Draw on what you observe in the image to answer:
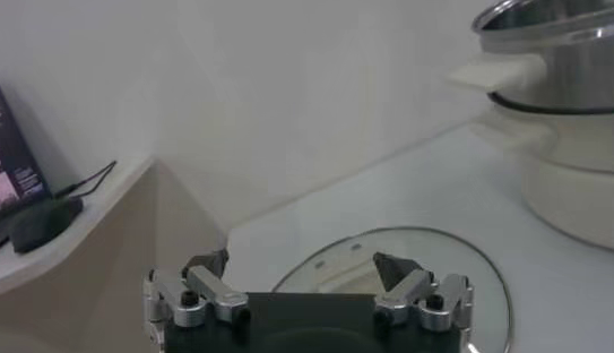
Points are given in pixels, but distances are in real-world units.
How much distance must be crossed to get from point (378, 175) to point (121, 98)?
475 millimetres

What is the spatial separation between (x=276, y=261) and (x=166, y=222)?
0.29m

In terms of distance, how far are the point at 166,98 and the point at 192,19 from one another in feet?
0.47

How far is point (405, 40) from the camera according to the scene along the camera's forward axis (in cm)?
63.4

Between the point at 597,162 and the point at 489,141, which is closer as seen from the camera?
the point at 597,162

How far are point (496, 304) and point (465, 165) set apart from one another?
266 mm

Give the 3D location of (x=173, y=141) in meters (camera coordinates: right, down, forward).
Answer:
(-0.247, -0.064, 0.674)

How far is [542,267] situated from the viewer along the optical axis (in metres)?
0.37

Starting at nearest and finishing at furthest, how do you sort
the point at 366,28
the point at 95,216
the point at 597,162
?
the point at 597,162 → the point at 95,216 → the point at 366,28

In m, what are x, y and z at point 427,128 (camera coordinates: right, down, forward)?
(0.221, -0.089, 0.694)

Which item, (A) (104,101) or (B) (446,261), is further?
(A) (104,101)

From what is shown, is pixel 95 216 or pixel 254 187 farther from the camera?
pixel 254 187

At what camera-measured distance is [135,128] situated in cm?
66.0

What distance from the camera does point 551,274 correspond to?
1.167 feet

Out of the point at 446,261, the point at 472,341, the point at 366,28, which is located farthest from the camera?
the point at 366,28

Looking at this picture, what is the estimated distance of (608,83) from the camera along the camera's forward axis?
26.4 cm

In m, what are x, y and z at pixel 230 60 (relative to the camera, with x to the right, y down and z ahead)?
(-0.133, -0.199, 0.629)

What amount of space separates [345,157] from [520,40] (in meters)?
0.43

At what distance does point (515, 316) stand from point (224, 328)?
292 millimetres

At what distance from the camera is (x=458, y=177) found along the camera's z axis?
0.56m

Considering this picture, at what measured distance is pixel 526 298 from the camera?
34.6cm

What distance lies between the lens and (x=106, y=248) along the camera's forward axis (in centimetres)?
73.8

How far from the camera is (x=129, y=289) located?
0.78 metres
